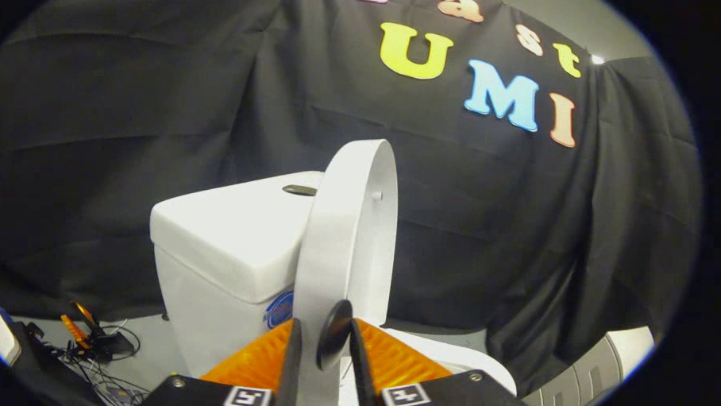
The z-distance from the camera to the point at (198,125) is 750 mm.
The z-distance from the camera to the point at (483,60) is 922 mm.
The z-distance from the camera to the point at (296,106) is 939 mm.
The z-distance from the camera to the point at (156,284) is 682 mm.
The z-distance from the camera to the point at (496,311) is 1030 mm.
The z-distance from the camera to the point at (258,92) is 878 mm.
